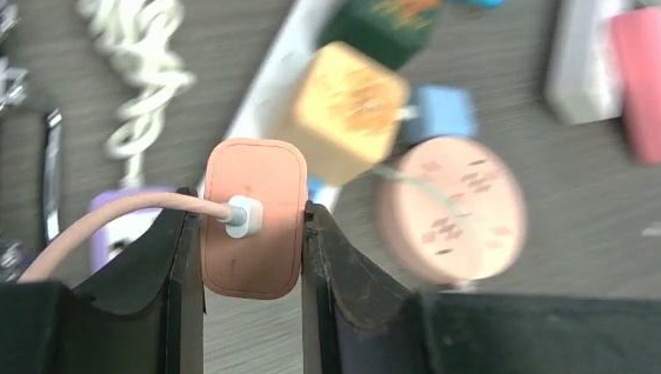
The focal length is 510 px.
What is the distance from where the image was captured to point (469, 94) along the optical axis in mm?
435

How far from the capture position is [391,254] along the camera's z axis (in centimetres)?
36.3

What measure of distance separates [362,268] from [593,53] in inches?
16.64

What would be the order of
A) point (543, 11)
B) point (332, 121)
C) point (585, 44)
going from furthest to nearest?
point (543, 11), point (585, 44), point (332, 121)

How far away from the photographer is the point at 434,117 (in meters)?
0.376

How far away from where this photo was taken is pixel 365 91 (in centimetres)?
28.3

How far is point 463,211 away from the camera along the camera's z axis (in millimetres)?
362

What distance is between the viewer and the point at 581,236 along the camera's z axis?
0.439m

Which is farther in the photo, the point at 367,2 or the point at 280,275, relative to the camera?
the point at 367,2

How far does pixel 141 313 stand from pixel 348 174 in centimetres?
23.7

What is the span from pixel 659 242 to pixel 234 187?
1.497ft

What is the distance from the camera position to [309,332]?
0.100 metres

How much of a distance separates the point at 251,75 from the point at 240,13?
0.171 ft

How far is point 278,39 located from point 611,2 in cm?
30.9

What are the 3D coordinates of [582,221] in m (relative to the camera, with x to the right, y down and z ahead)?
(0.204, 0.027, 0.443)

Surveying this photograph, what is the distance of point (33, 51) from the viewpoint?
29.9cm

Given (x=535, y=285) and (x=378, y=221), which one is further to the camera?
(x=535, y=285)

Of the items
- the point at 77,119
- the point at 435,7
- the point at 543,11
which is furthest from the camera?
the point at 543,11

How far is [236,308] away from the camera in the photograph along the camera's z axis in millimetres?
310

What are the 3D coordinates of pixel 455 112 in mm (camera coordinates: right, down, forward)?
(91, -56, 386)

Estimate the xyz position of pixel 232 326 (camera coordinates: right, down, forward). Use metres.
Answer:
(-0.060, 0.083, 0.305)

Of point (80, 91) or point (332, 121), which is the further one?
point (80, 91)

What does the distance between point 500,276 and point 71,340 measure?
38.7cm
